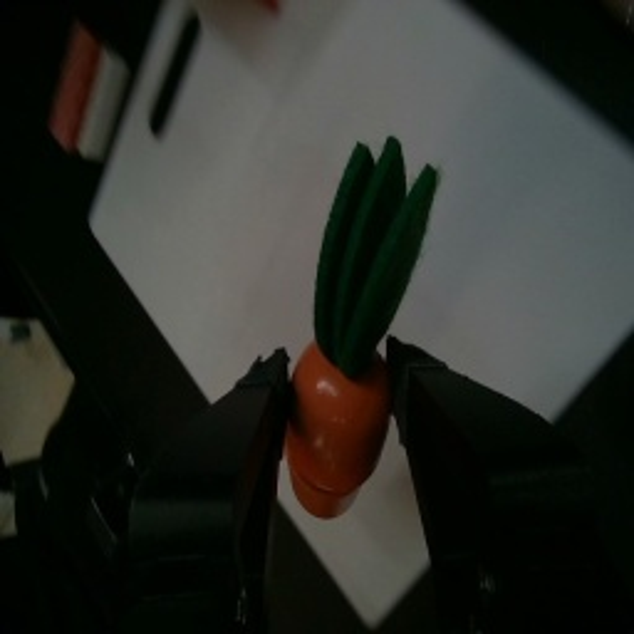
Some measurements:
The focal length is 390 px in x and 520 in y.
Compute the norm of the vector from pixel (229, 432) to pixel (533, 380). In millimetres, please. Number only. 188
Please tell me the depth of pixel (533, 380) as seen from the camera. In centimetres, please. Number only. 21.4
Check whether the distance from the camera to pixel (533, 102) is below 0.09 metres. no
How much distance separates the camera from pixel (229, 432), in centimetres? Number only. 8.9
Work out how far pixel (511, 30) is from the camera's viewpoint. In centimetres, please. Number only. 21.0
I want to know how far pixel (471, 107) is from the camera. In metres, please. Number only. 0.221
